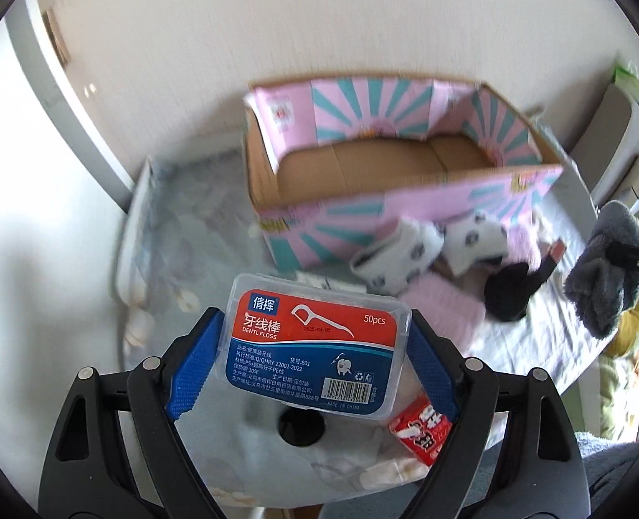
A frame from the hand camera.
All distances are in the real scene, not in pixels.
Please determine how far apart the point at (247, 333) and the point at (488, 248) are.
Answer:
20 centimeters
Do you see a black round cap anywhere?
Answer:
Yes
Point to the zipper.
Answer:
Can't see any zipper
